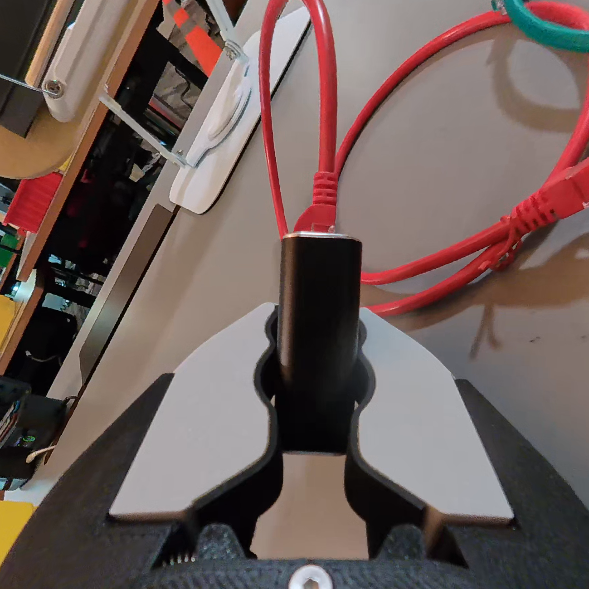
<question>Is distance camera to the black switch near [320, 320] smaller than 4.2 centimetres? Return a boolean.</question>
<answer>False</answer>
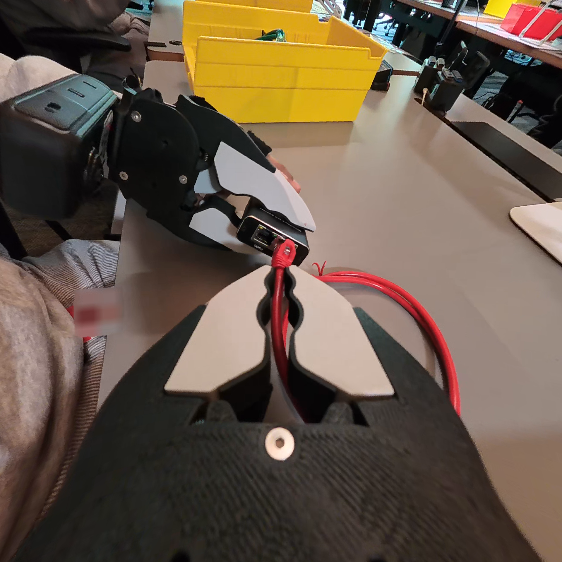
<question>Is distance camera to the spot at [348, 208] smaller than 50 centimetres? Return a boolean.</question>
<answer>True</answer>
